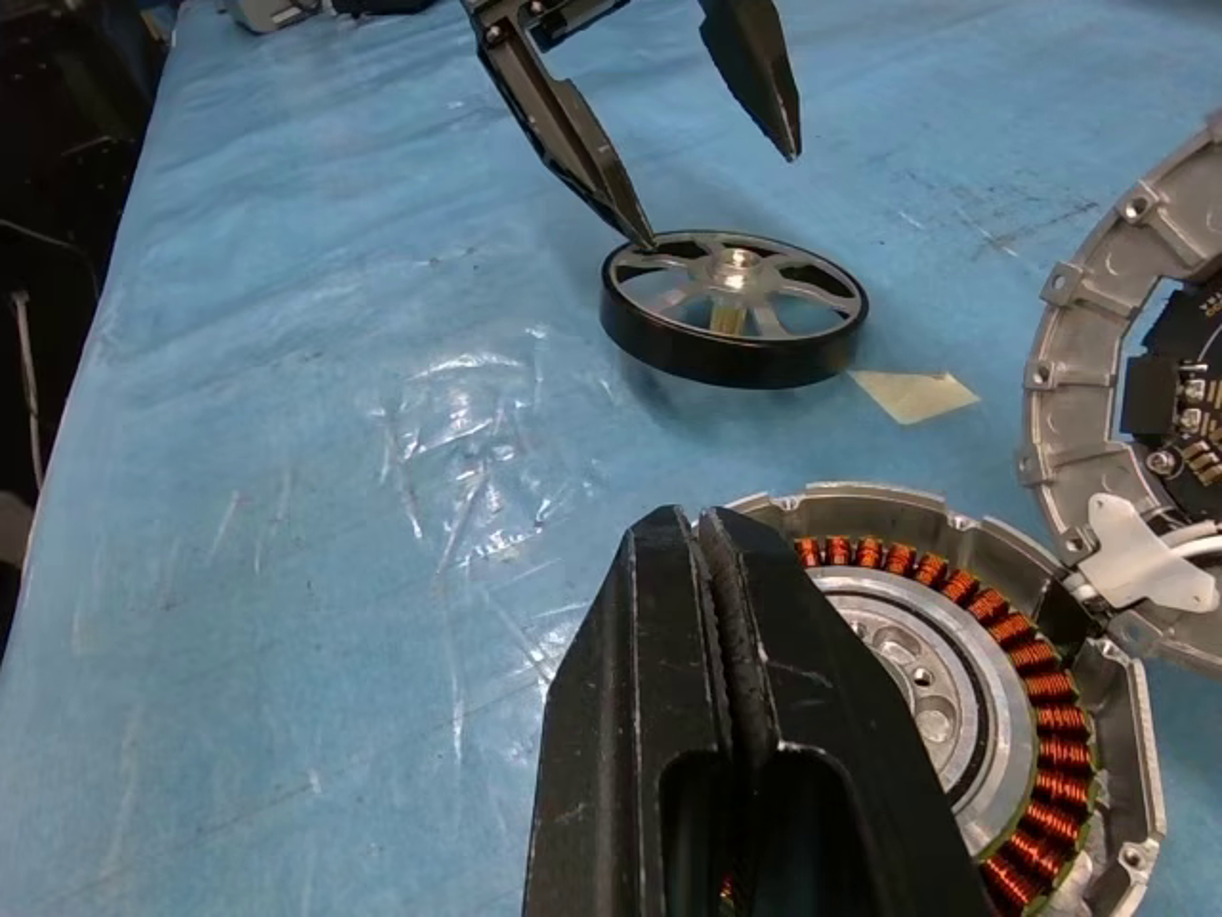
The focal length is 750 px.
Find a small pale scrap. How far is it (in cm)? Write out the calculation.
Position in the image: (909, 396)
Edges: (872, 397), (977, 400)
Apparent size = sqrt((977 - 872)^2 + (400 - 397)^2) = 105 px
Actual size ≈ 2.9 cm
Distance = focal length * actual size / apparent size = 750 * 2.9 / 105 = 20.7 cm
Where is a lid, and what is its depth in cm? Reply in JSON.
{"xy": [1127, 482], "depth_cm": 12.8}
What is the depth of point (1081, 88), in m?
0.34
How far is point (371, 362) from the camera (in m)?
0.29
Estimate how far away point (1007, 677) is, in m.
0.13
